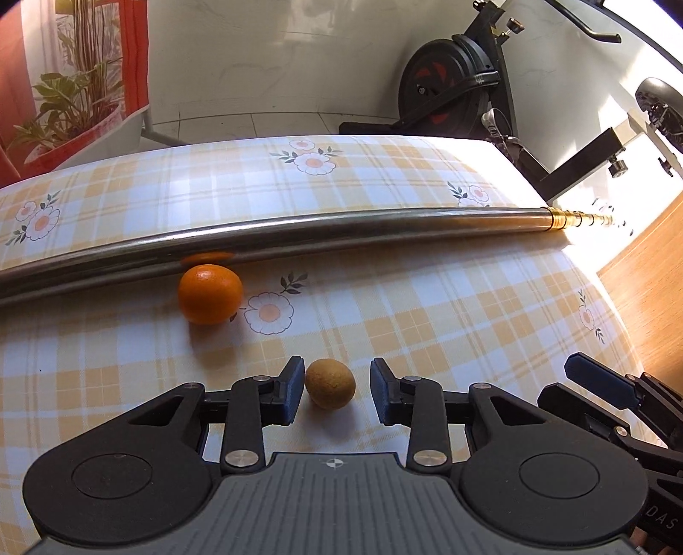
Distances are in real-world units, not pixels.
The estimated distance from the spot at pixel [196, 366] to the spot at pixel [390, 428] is 12.3cm.
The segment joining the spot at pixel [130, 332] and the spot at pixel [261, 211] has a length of 13.7cm.
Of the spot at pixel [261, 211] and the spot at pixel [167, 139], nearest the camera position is the spot at pixel [261, 211].
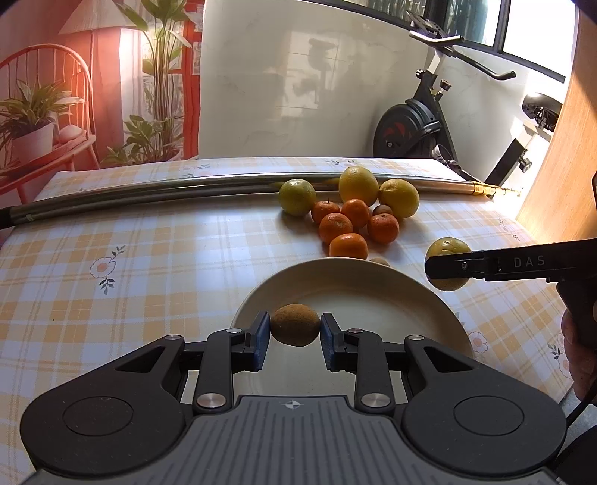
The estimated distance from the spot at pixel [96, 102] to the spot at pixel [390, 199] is 88.6cm.
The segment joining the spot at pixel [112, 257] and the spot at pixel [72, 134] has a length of 68.0cm.
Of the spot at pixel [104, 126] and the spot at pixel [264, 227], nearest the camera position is the spot at pixel [264, 227].
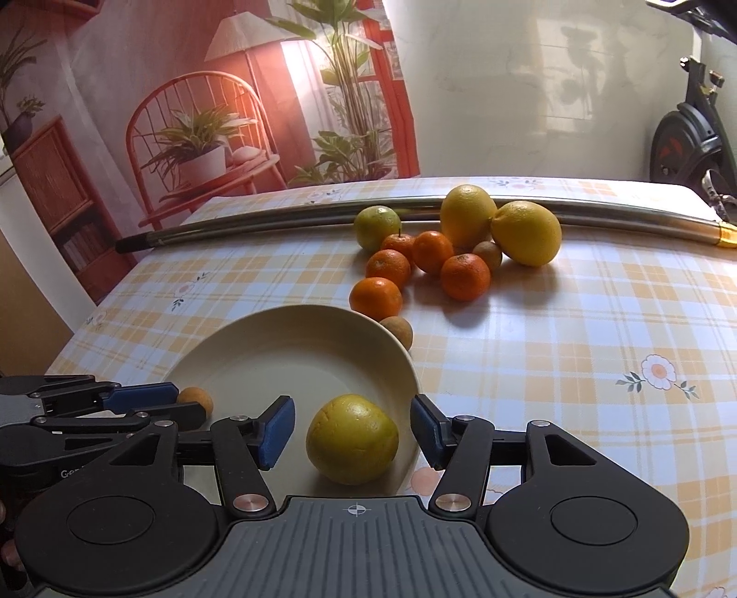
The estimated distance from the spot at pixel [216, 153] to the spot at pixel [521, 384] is 97.9cm.
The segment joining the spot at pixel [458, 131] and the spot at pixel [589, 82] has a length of 62.7cm.
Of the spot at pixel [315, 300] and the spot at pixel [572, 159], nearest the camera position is the spot at pixel [315, 300].
